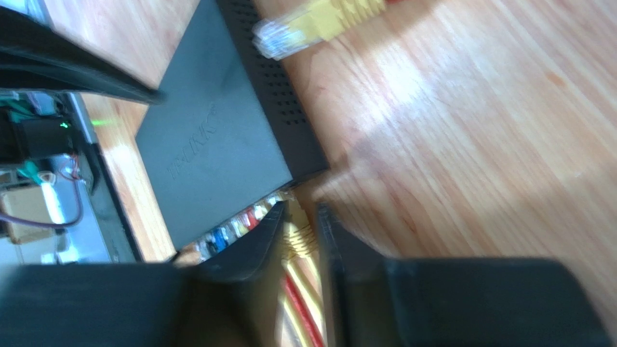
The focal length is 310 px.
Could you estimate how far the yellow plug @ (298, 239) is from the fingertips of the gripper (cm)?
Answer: 1.6 cm
